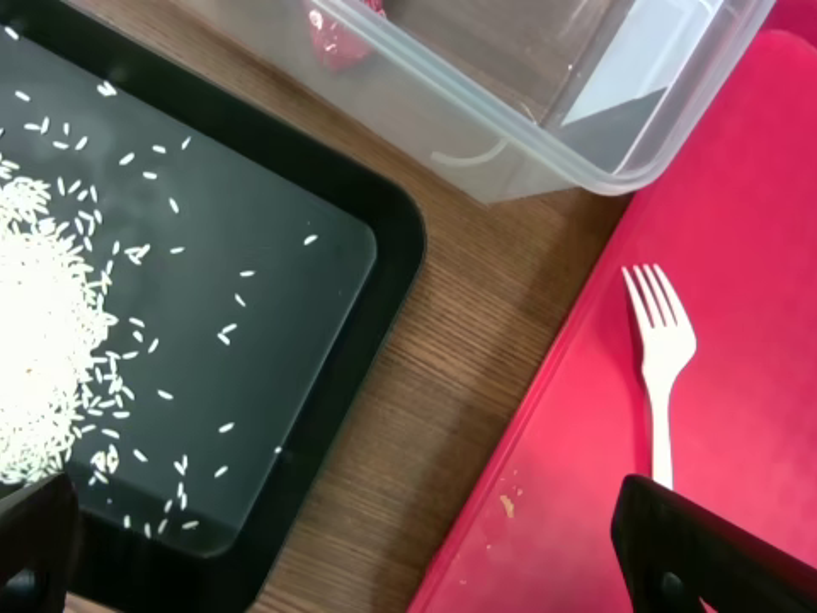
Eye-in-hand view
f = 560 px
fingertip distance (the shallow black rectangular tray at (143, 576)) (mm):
167
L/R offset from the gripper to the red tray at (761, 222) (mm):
214 to the right
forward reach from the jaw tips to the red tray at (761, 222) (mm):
206
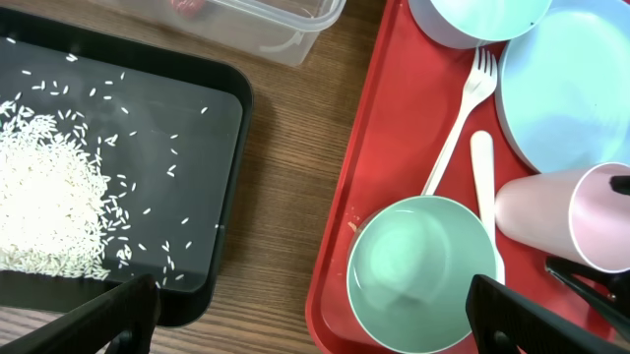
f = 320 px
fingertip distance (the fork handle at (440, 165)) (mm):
225
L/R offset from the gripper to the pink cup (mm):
181 to the right
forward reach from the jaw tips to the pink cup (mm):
125
